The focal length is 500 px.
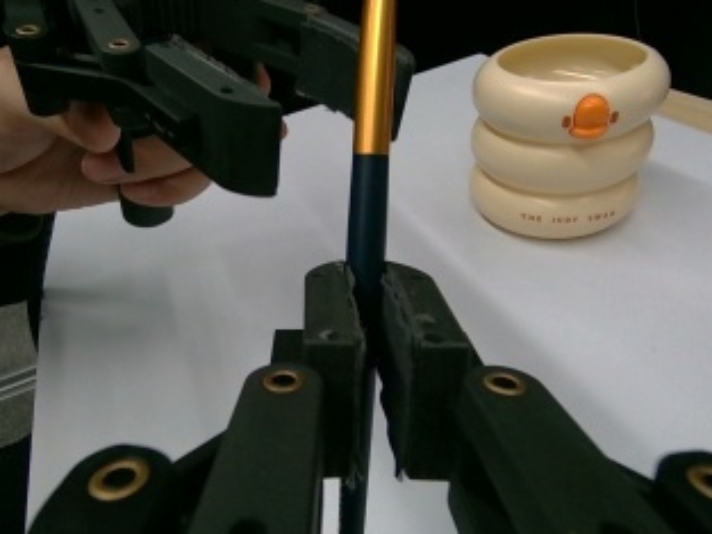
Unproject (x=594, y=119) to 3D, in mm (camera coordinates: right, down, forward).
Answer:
(120, -75, 259)

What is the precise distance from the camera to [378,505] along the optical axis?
0.670 ft

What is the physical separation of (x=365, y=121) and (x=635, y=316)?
23.7 cm

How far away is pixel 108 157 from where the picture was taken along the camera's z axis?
0.610 feet

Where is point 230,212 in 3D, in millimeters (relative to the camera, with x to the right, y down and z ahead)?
(-101, -44, 392)

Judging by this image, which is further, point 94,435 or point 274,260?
point 274,260

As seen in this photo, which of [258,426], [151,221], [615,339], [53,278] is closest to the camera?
[258,426]

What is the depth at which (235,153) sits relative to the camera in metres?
0.108

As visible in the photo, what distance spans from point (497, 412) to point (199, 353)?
24.8 centimetres

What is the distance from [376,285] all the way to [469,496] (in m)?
0.037

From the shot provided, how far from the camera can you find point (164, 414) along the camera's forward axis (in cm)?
25.0

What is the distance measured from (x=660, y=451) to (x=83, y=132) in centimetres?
25.3

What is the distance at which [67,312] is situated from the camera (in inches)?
12.64

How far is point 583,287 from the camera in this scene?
0.941 feet

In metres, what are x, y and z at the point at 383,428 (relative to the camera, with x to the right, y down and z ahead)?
(0.012, 0.074, 0.228)

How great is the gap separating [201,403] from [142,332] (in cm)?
7.5

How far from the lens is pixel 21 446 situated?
339 millimetres

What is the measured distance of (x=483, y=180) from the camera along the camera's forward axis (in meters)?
0.325

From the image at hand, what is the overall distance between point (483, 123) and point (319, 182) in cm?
15.0

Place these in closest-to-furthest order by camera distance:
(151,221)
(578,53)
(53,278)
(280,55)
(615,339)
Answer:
(280,55)
(151,221)
(615,339)
(578,53)
(53,278)

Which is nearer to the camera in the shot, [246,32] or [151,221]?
[246,32]

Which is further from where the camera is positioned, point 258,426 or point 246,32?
point 246,32

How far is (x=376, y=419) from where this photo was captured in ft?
0.758
